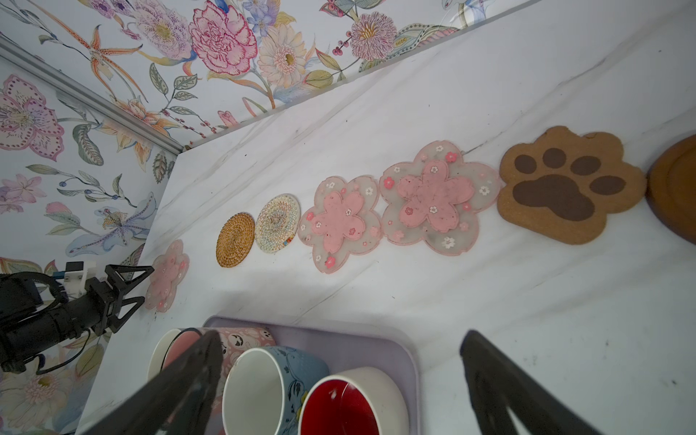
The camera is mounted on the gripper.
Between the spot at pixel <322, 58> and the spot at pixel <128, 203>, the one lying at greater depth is the spot at pixel <128, 203>.
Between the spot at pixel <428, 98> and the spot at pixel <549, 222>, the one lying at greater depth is the spot at pixel <428, 98>.
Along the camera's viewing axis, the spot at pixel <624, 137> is 251 mm out.
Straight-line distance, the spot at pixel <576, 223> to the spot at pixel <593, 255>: 30 mm.
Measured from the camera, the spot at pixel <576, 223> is 241 mm away.
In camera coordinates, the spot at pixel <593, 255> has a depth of 231 mm.
